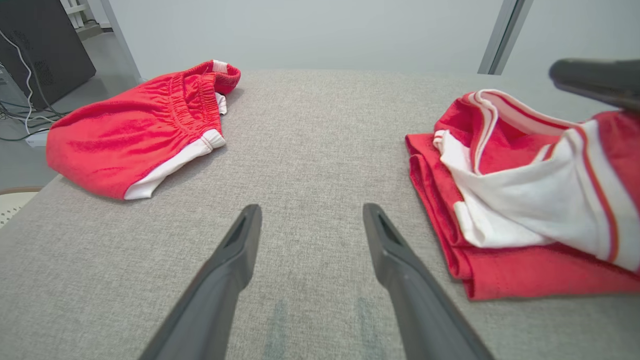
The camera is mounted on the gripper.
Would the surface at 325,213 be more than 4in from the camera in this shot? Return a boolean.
true

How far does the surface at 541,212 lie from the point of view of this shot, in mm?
142mm

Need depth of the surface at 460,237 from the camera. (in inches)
5.8in

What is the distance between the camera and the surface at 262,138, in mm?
256mm

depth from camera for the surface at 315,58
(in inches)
27.1in

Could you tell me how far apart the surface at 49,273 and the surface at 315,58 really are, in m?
0.675m

